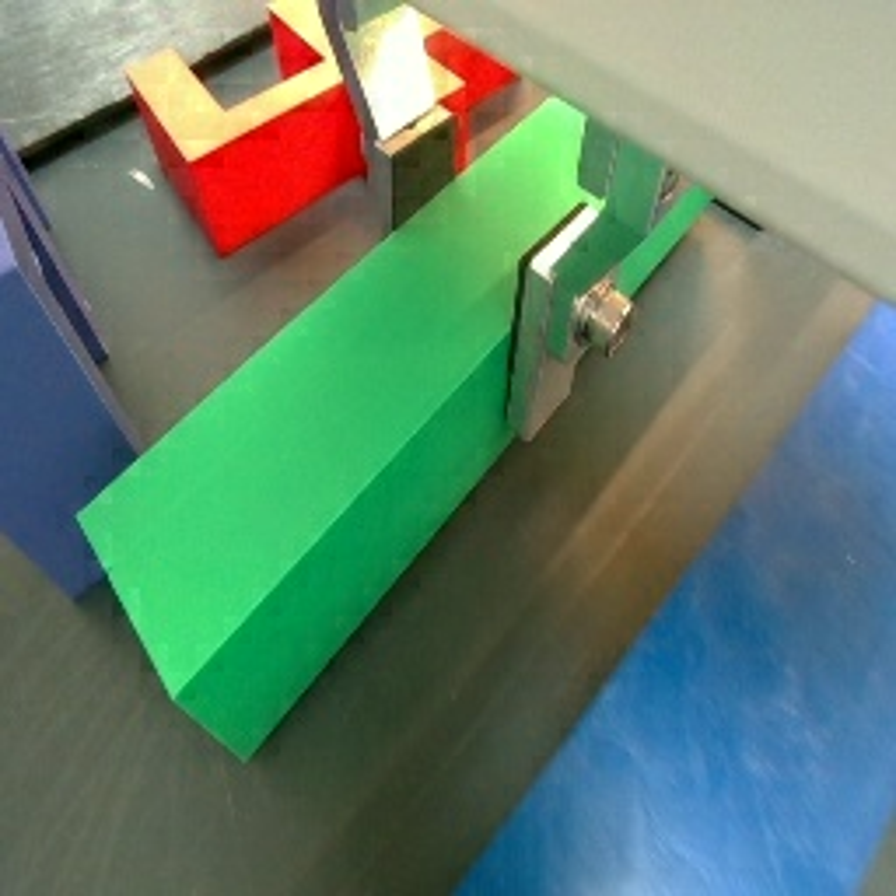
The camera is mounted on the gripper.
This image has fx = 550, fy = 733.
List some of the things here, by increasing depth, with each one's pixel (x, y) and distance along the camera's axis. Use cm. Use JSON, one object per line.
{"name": "blue block", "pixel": [747, 743], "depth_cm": 8.4}
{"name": "blue block", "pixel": [64, 439], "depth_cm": 12.0}
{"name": "red block", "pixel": [246, 169], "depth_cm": 19.5}

